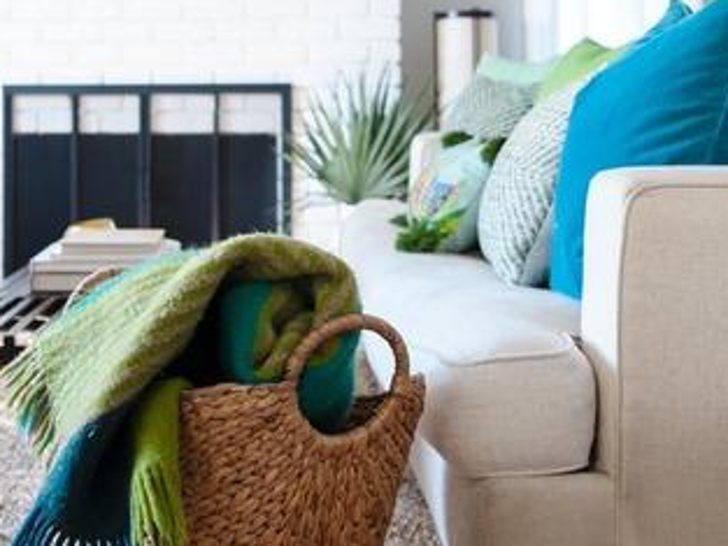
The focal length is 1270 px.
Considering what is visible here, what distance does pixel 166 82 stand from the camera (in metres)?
4.56

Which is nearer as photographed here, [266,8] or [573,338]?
[573,338]

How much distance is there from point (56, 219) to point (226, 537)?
3427mm

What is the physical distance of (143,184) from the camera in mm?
4582

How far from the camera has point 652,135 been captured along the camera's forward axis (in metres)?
1.76

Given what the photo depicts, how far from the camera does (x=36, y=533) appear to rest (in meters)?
1.33

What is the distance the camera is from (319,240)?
183 inches

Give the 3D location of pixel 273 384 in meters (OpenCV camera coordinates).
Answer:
(-0.10, 0.12, 1.37)

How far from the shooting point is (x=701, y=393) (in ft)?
5.05

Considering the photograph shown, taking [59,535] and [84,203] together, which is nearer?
[59,535]

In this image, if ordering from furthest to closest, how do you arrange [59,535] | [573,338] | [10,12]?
[10,12], [573,338], [59,535]

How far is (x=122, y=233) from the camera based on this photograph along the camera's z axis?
8.65 feet

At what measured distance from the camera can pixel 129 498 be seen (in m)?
1.32

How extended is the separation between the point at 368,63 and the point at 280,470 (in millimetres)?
3369

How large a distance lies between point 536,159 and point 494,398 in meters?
0.73

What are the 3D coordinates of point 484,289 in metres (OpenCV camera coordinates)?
(0.19, 0.02, 2.04)

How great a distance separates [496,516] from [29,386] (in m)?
0.58

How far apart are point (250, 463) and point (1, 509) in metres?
1.09

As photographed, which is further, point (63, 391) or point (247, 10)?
point (247, 10)

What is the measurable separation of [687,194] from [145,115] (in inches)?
130

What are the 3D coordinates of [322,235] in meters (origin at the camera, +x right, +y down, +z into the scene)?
(-0.15, -0.14, 4.61)

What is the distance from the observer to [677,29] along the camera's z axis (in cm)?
182

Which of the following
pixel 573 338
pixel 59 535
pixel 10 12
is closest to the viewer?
pixel 59 535
